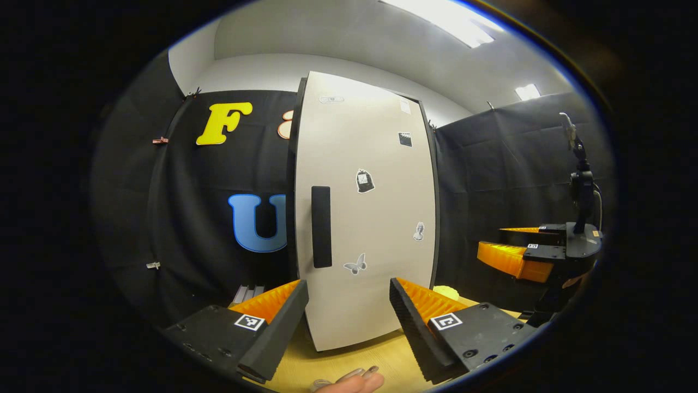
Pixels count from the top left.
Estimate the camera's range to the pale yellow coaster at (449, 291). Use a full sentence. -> The distance between the camera and the pale yellow coaster at (449, 291) comes out to 61 centimetres.
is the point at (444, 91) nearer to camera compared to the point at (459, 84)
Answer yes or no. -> no
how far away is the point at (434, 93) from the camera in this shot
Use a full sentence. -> In this image, the depth of the point at (434, 93) is roughly 141 centimetres.
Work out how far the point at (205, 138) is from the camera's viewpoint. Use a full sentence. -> Relative to the camera, the point at (205, 138) sits at a depth of 63 centimetres.
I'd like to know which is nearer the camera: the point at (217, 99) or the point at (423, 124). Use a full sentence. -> Of the point at (217, 99) and the point at (423, 124), the camera is closer to the point at (423, 124).
